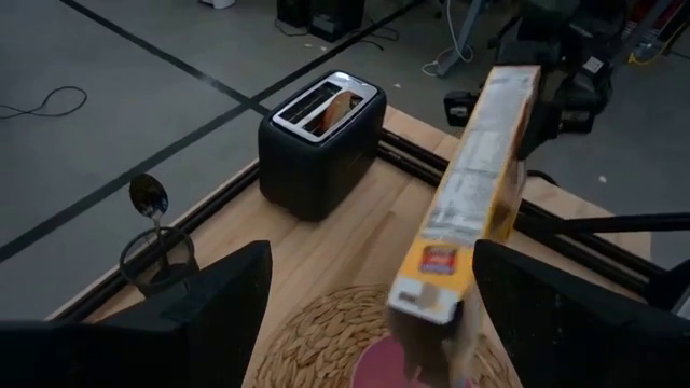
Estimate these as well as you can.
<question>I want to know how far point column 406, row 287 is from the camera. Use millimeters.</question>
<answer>254 mm.</answer>
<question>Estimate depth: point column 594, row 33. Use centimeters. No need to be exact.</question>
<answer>44 cm.</answer>
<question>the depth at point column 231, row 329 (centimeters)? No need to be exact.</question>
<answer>8 cm.</answer>
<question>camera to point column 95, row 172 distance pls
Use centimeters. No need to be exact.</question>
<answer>164 cm.</answer>
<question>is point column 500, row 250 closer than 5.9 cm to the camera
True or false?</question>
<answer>False.</answer>
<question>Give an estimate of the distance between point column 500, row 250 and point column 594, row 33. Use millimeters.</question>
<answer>487 mm.</answer>
